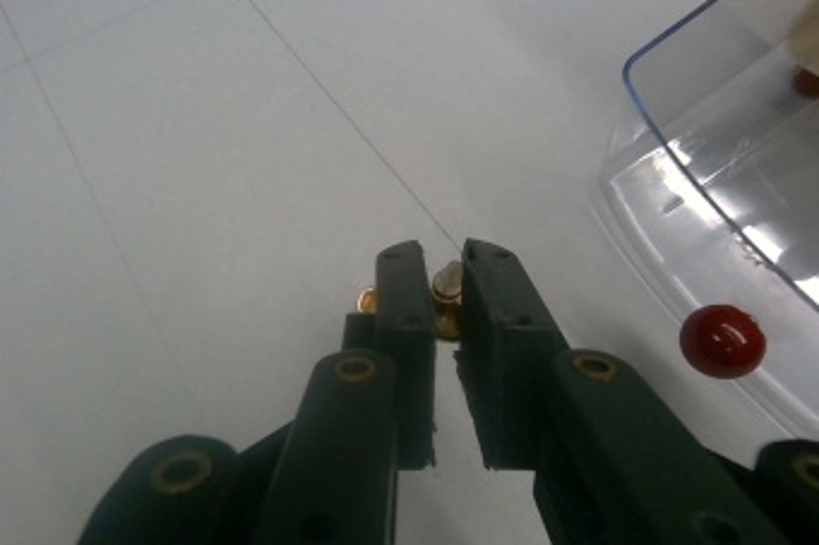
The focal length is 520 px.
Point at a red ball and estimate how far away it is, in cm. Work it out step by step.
Location: (724, 342)
Edge pixels: (722, 306), (722, 378)
Apparent size = 378 − 306 = 72 px
Physical size ≈ 1.7 cm
Depth = focal length × physical size / apparent size = 520 × 1.7 / 72 = 12.3 cm
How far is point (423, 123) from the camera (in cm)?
19.0
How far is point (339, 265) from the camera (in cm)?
16.7
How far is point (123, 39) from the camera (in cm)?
21.7
